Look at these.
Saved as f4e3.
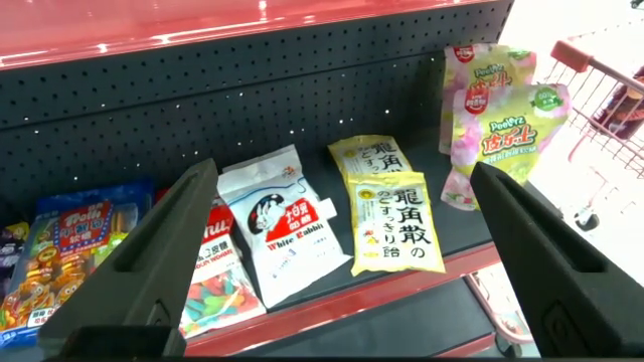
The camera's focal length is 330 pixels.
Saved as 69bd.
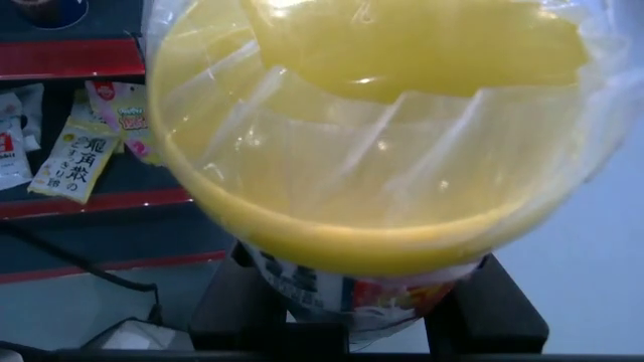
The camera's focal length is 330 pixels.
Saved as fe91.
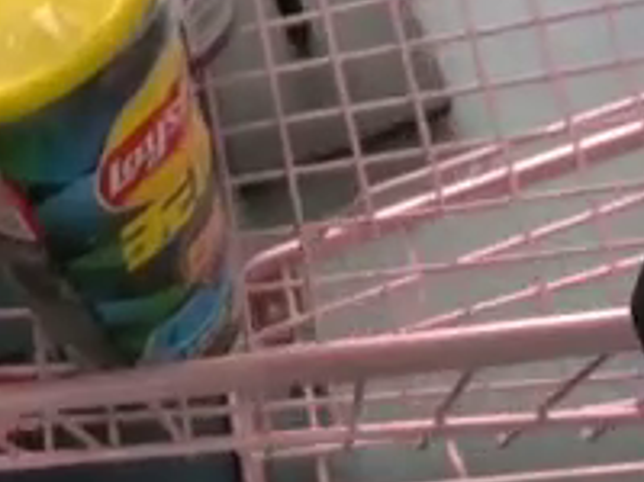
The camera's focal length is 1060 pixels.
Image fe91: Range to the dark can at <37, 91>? ~16.9 centimetres
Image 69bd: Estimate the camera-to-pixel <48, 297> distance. ~105.5 centimetres
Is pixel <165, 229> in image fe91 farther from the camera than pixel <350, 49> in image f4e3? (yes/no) no
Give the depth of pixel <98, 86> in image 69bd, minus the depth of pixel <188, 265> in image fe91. 34.0 centimetres
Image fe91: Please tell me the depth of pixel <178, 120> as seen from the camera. ~22.1 centimetres
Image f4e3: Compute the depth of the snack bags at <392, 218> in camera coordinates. ~51.7 centimetres
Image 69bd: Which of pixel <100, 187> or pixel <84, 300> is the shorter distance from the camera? pixel <100, 187>
